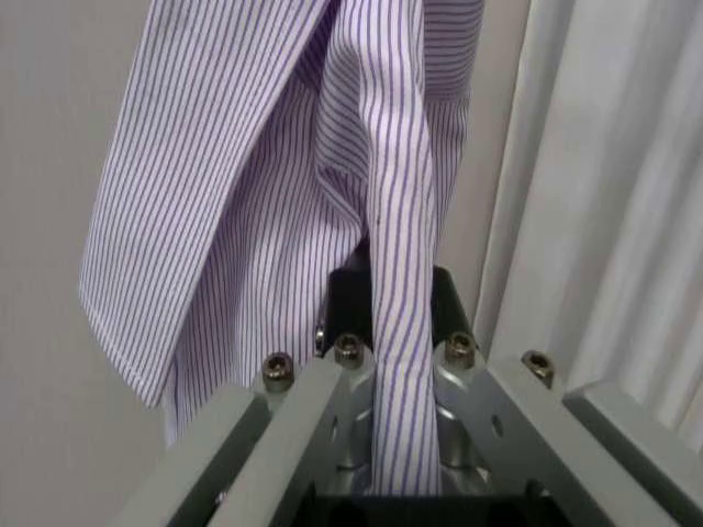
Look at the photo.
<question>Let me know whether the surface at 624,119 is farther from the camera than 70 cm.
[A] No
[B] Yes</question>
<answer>A</answer>
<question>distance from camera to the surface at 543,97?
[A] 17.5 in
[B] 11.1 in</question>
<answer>A</answer>
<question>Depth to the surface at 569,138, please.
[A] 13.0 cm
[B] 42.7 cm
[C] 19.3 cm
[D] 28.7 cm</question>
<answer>B</answer>
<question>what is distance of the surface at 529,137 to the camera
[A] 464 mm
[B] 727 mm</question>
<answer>A</answer>
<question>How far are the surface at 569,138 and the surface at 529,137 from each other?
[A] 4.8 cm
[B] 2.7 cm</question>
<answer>A</answer>
